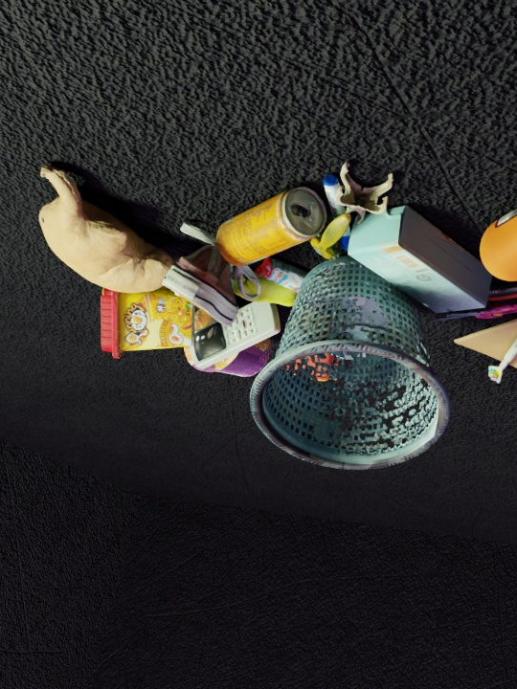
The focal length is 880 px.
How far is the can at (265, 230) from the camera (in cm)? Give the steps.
Edge pixels: (219, 250), (324, 203)
Actual span across the line of sight ≈ 13.0 cm
Apparent span = √((324 - 219)² + (250 - 203)²) = 115 px
Depth = focal length × actual span / apparent span = 880 × 13.0 / 115 = 99.5 cm
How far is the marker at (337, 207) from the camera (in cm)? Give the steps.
Edge pixels: (327, 174), (346, 250)
Actual span across the line of sight ≈ 8.6 cm
Apparent span = √((346 - 327)² + (250 - 174)²) = 78 px
Depth = focal length × actual span / apparent span = 880 × 8.6 / 78 = 97.0 cm
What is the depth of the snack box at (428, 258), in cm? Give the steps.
Edge pixels: (358, 222), (485, 307)
Actual span across the line of sight ≈ 17.3 cm
Apparent span = √((485 - 358)² + (307 - 222)²) = 153 px
Depth = focal length × actual span / apparent span = 880 × 17.3 / 153 = 99.5 cm
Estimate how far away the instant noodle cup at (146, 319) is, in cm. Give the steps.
Edge pixels: (100, 323), (193, 323)
Actual span across the line of sight ≈ 13.1 cm
Apparent span = 193 - 100 = 93 px
Depth = focal length × actual span / apparent span = 880 × 13.1 / 93 = 124.0 cm
